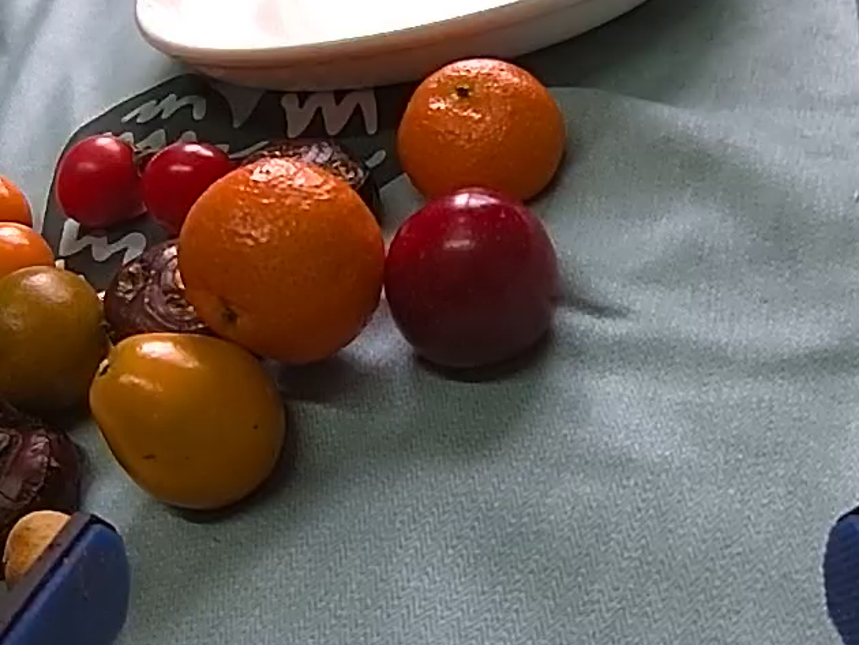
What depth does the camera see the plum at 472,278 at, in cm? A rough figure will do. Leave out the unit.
17
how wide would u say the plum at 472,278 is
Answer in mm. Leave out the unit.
38
